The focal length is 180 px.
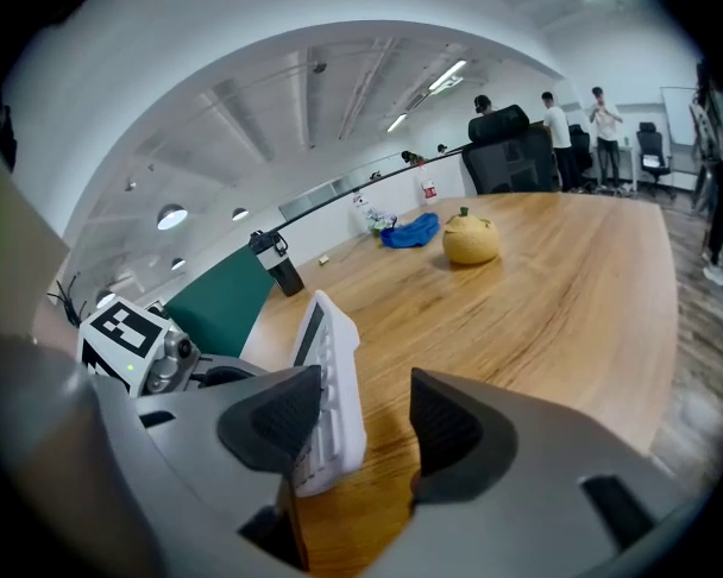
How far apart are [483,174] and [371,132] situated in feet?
18.16

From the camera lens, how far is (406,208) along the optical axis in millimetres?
907

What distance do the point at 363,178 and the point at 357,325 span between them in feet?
19.12

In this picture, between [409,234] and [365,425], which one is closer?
[365,425]

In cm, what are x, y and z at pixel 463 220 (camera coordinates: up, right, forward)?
(11.0, 16.4, 25.7)

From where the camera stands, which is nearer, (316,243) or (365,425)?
(365,425)

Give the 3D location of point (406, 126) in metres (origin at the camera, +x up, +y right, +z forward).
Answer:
(4.938, 1.346, 4.251)

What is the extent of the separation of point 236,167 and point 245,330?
517.5cm

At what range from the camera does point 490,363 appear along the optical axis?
134mm

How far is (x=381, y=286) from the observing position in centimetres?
34.4

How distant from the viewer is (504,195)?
0.51 m

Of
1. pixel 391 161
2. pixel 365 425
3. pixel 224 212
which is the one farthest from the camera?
pixel 391 161

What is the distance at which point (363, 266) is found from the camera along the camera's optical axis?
0.47m

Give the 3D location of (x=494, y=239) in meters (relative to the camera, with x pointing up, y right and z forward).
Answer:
(0.076, 0.207, 0.237)

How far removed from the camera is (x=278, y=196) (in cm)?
460.2

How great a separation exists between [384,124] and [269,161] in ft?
11.82

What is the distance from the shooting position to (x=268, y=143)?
347.7 cm

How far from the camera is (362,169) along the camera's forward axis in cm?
487.2

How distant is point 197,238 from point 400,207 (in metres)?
6.26

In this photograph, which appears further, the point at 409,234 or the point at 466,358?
the point at 409,234

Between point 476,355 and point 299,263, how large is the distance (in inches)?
33.79

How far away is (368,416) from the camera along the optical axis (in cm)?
14.6

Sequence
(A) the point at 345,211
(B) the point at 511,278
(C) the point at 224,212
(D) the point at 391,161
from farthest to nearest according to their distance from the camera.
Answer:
(D) the point at 391,161, (C) the point at 224,212, (A) the point at 345,211, (B) the point at 511,278
